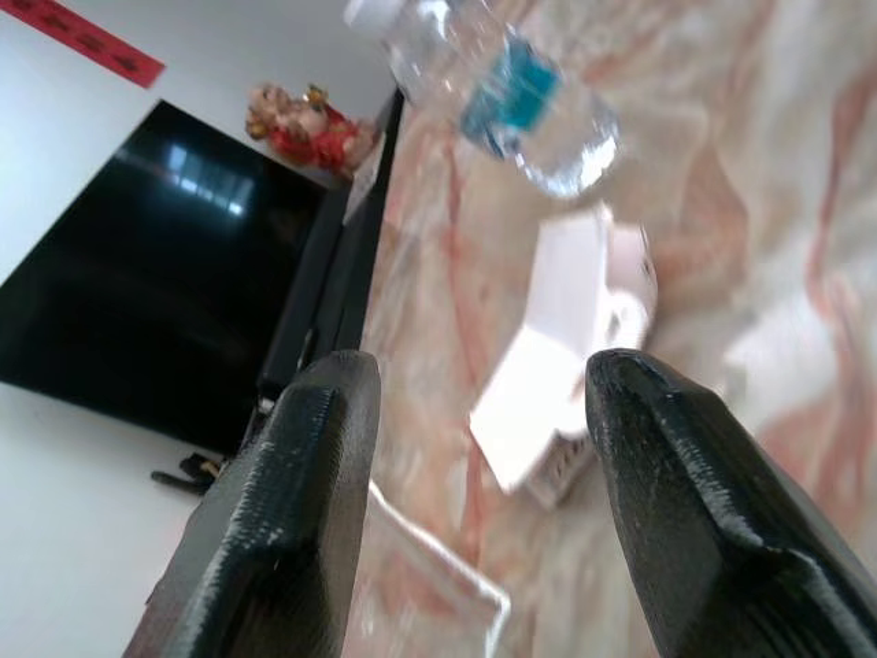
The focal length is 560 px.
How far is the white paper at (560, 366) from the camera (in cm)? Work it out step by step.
Physical span ≈ 10.0 cm
Endpoints: (515, 490), (613, 224)
Span in pixels = √((613 − 515)² + (490 − 224)²) = 283 px
Distance = focal length × physical span / span in pixels = 560 × 10.0 / 283 = 19.8 cm
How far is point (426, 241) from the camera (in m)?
0.478
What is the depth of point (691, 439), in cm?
6.7
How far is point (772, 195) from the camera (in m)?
0.185
